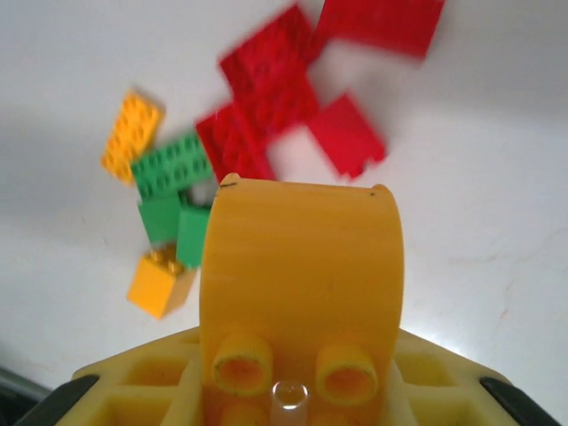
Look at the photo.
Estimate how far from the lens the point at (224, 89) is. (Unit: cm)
Around 24.4 centimeters
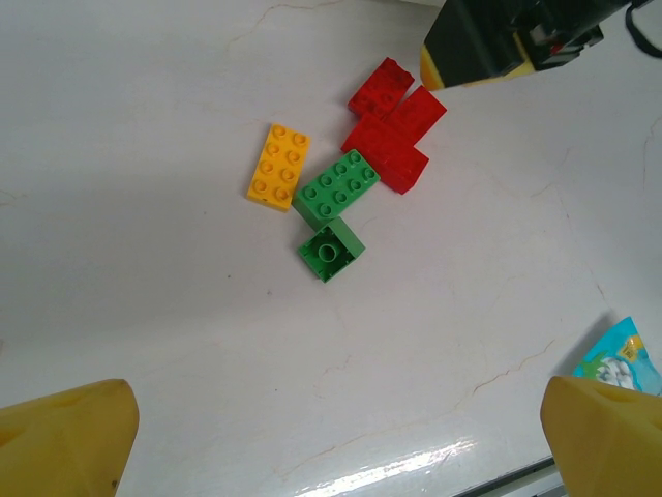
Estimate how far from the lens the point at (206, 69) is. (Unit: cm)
Around 31.2 centimeters
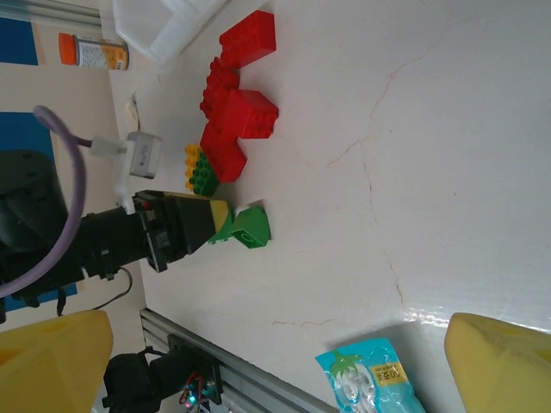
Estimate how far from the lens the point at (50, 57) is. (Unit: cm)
Around 76.1 centimeters
